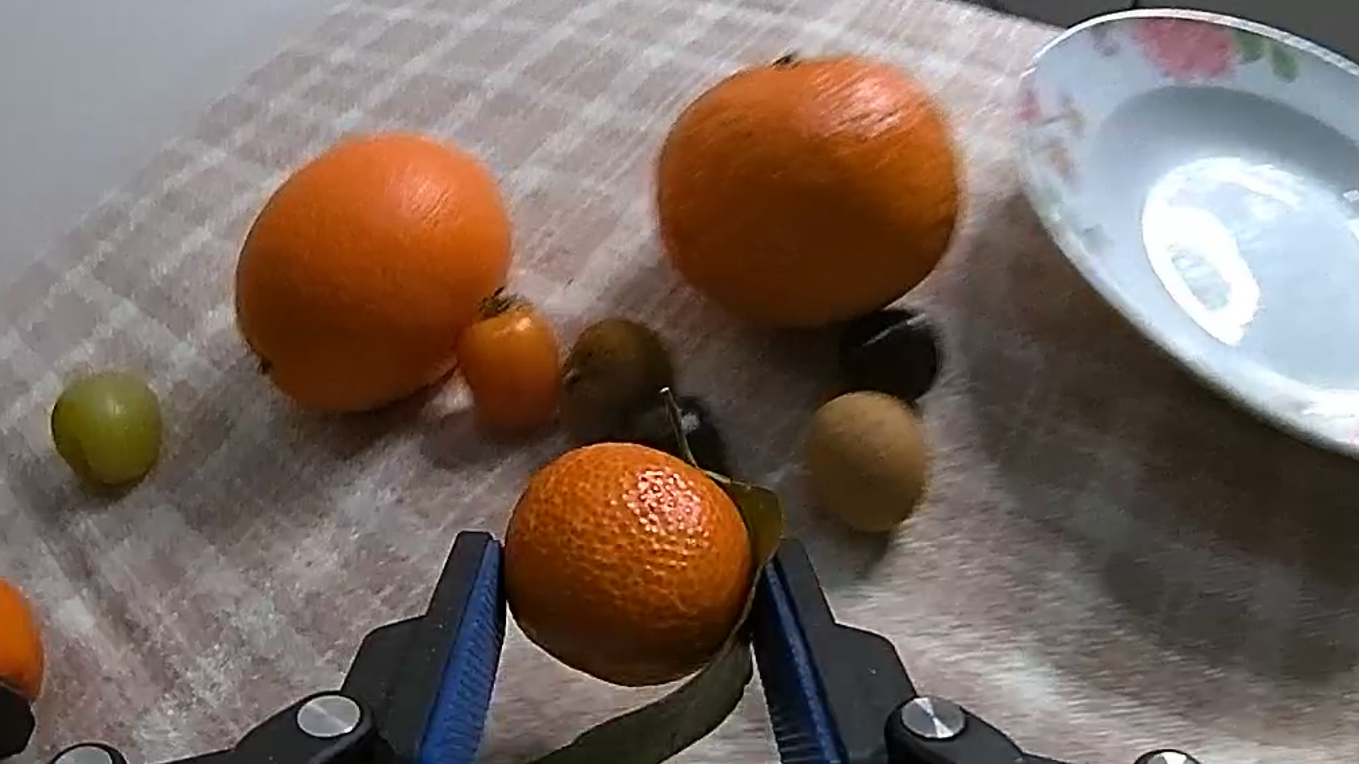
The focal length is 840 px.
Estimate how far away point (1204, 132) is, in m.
0.212
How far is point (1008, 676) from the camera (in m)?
0.140
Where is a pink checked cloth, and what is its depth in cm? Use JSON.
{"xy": [1085, 710], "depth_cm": 13.2}
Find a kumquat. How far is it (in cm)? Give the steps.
Location: (509, 362)
Endpoints: (486, 302), (540, 427)
Apparent size = √((540 - 486)² + (427 - 302)²) = 136 px
Actual size ≈ 3.2 cm
Depth = focal length · actual size / apparent size = 840 · 3.2 / 136 = 19.8 cm
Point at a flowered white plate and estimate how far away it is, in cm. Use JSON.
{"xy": [1274, 226], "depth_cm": 19.0}
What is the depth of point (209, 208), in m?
0.292
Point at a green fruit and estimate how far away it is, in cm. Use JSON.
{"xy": [108, 424], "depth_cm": 19.8}
